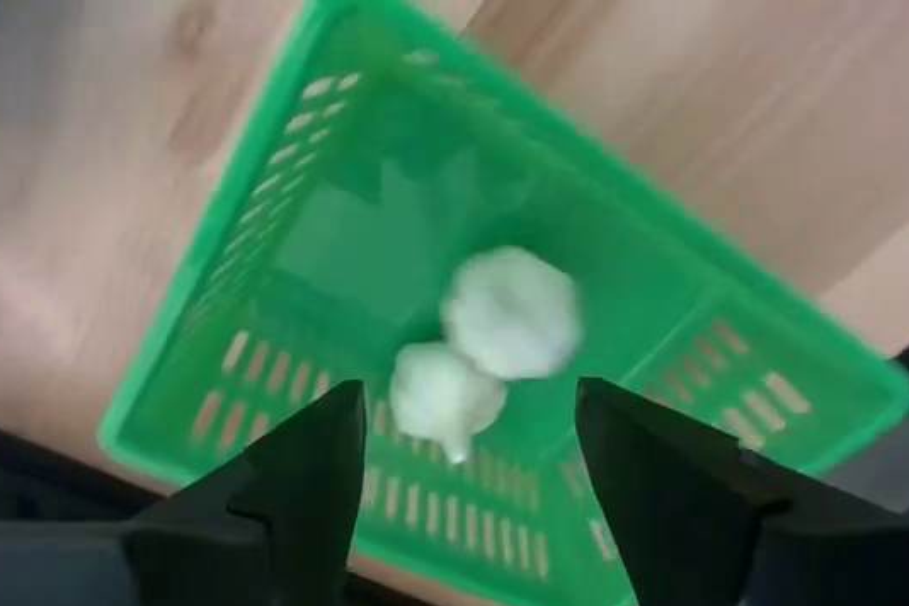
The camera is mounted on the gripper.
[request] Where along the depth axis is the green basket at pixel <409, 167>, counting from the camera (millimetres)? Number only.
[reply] 148
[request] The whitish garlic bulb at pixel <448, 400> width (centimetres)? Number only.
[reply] 3.1
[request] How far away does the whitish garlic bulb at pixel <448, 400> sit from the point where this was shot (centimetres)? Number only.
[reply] 15.6
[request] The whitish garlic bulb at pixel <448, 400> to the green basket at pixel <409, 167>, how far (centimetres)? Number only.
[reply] 6.5
